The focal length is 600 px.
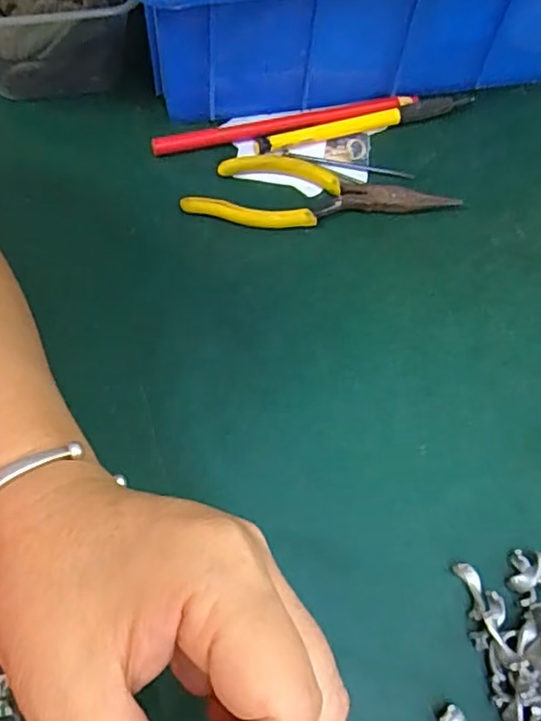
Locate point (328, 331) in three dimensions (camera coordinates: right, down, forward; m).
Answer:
(0.028, -0.015, 0.292)

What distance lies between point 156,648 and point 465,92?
35.9 cm

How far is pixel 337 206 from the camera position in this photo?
0.32m

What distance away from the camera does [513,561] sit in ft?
0.79

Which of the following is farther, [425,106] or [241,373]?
[425,106]

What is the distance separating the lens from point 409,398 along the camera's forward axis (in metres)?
0.28

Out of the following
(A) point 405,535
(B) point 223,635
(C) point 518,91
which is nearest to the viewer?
(B) point 223,635

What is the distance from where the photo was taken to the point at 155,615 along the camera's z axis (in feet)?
0.47

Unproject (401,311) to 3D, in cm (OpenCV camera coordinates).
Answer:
(6.5, -2.4, 30.0)

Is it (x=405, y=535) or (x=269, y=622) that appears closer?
(x=269, y=622)

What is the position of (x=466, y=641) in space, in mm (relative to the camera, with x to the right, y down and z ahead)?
(71, 102, 228)

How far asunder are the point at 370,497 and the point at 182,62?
24.9 cm

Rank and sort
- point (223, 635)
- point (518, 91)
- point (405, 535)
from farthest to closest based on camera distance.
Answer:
point (518, 91), point (405, 535), point (223, 635)

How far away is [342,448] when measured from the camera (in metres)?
0.26

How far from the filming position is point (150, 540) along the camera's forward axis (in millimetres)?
151

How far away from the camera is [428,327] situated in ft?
0.97

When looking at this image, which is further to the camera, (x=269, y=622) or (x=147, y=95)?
(x=147, y=95)

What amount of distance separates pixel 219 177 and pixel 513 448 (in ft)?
0.67

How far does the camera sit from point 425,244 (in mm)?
320

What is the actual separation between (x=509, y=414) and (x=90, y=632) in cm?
20.2

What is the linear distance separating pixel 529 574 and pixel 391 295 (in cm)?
13.7

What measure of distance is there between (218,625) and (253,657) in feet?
0.03

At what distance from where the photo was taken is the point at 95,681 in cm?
14.3
